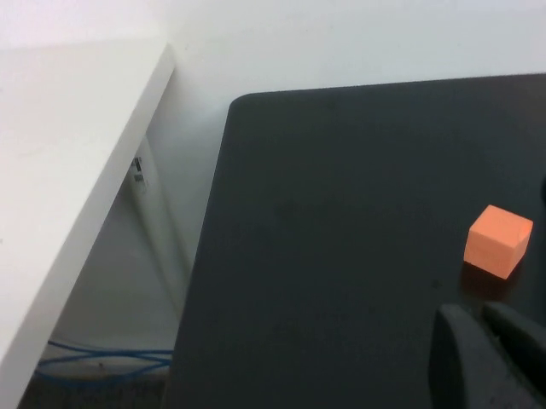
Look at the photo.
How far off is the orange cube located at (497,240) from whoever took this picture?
Around 37.4cm.
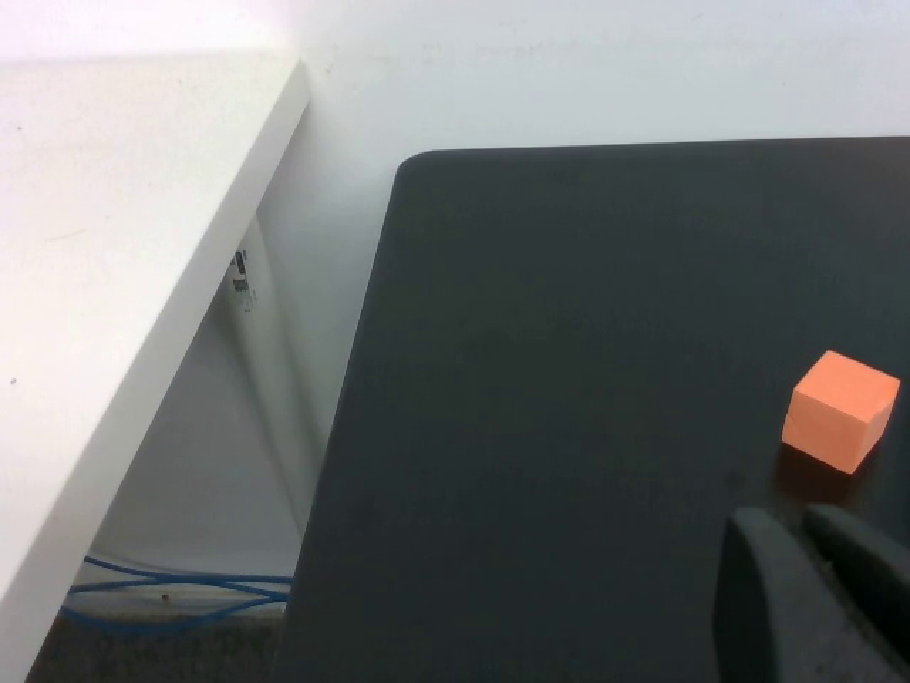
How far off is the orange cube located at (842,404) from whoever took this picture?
Around 37.4cm.
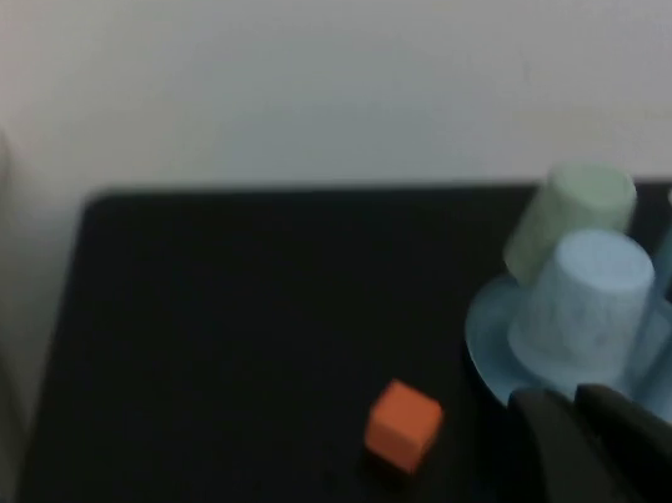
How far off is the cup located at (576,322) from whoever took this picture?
Around 45.5cm.
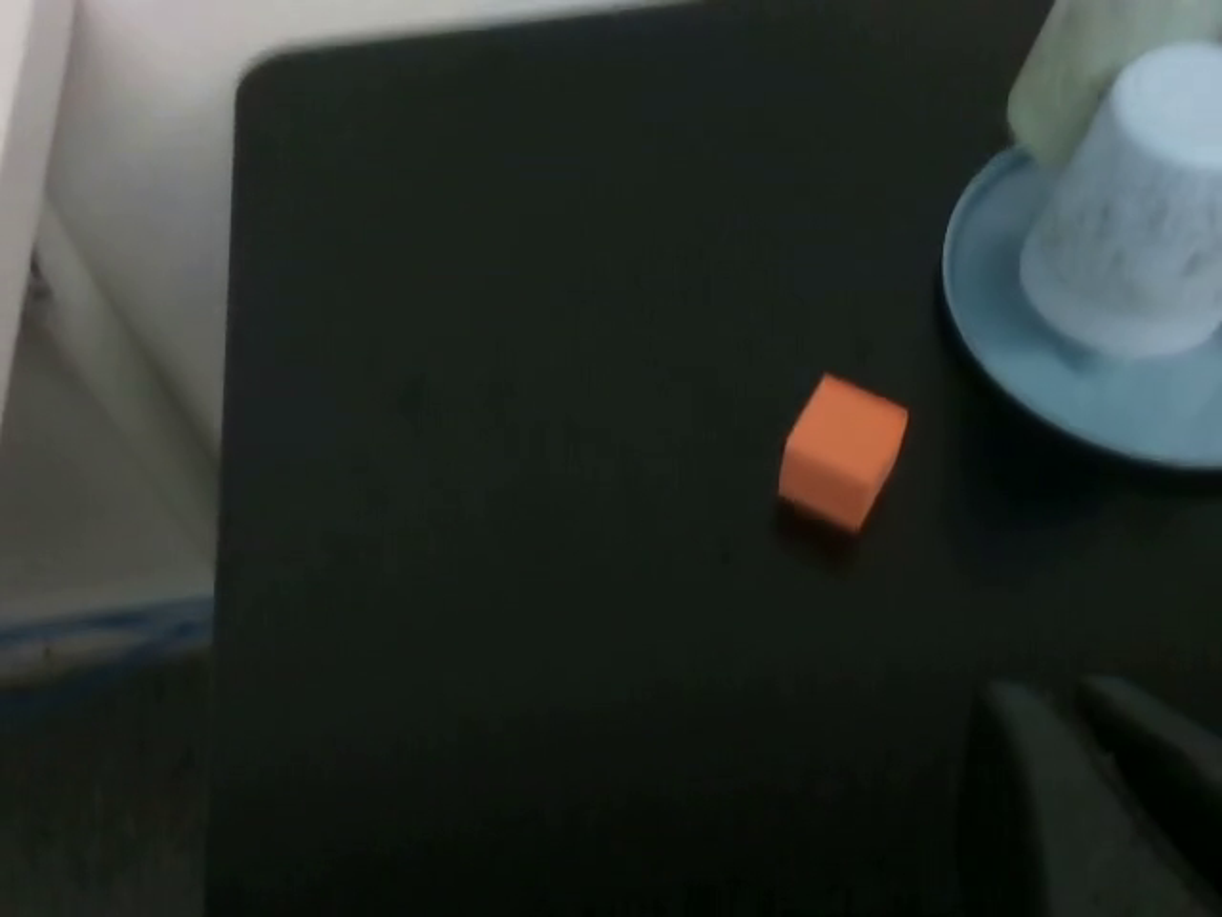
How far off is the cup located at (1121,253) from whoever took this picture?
Around 39.4cm.
